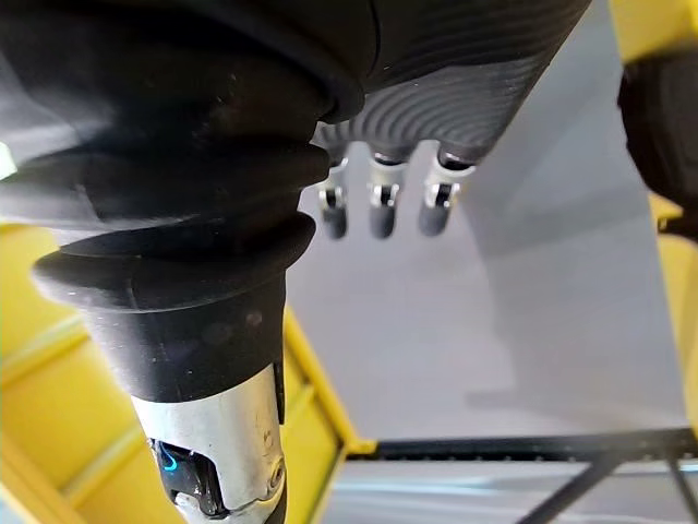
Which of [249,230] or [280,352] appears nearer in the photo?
[249,230]

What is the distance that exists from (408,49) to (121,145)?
60 millimetres

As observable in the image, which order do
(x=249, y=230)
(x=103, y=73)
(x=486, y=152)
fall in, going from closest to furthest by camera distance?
(x=103, y=73) < (x=249, y=230) < (x=486, y=152)

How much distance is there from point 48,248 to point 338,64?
0.15 meters

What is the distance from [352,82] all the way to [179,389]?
0.08 m

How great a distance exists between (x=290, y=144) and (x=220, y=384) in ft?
0.19

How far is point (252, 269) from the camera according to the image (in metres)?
0.06

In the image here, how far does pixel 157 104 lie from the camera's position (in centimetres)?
4.4

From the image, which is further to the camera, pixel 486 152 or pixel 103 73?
pixel 486 152

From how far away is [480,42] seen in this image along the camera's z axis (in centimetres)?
7.3

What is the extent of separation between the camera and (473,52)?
3.03 inches

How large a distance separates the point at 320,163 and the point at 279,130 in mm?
16

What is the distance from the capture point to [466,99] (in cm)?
9.7

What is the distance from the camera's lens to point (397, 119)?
104 mm

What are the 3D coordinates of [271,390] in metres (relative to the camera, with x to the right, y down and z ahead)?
(-0.019, 0.031, 0.089)

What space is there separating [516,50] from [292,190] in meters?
0.06

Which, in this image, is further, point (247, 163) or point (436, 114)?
point (436, 114)

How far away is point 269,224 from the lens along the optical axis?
0.07m

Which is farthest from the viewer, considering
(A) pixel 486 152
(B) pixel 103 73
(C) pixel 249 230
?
(A) pixel 486 152

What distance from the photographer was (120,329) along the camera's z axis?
0.217 feet

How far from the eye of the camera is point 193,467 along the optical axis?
0.08 meters

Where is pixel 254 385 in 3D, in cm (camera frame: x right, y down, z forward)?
(-2.2, 2.8, 8.4)

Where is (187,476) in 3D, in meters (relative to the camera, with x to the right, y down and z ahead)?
(-0.038, 0.050, 0.082)
